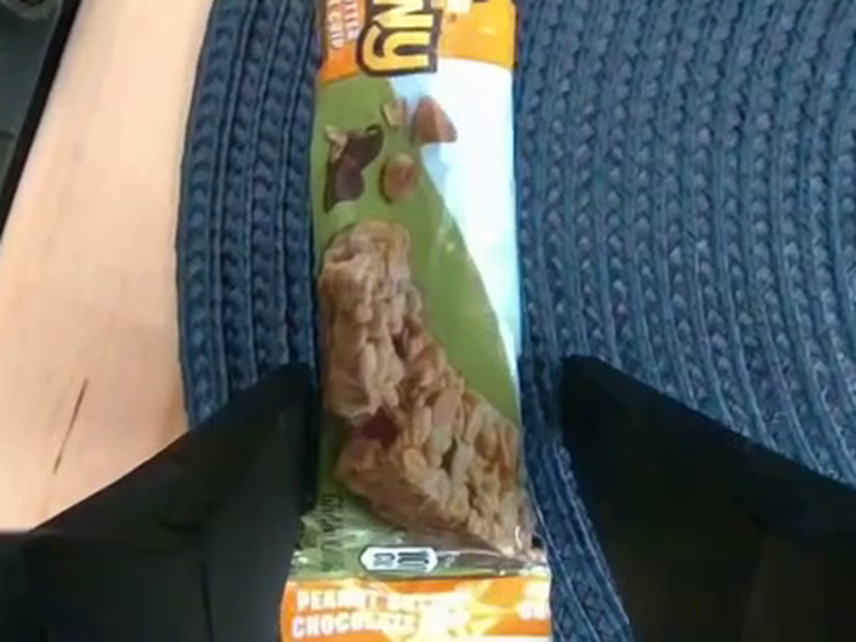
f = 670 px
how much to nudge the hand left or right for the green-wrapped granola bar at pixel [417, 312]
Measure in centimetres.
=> Roughly 0.5 cm to the left.
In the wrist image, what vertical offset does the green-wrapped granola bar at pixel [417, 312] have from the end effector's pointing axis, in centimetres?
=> Approximately 1.8 cm up.
